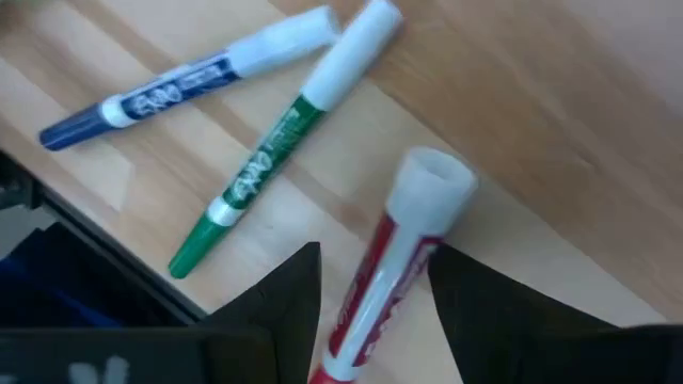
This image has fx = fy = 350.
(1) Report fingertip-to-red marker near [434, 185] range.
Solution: 3.7 cm.
